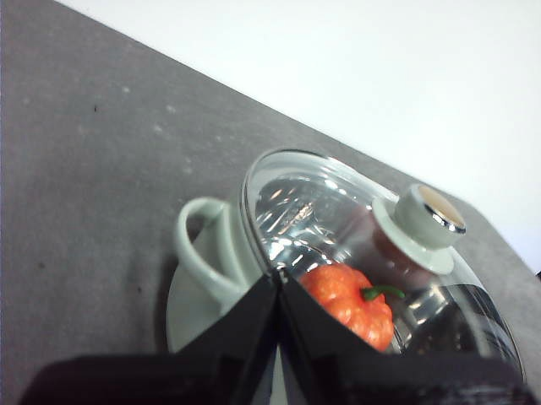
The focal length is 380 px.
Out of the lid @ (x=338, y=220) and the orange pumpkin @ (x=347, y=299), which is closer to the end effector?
orange pumpkin
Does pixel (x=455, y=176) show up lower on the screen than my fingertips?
no
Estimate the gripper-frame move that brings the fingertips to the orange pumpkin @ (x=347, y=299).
5.2 cm to the right; 9.5 cm down; 12.5 cm forward
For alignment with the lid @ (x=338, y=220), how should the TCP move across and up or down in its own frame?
6.2 cm to the right; 7.9 cm down
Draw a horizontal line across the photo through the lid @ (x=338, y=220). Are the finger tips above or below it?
below
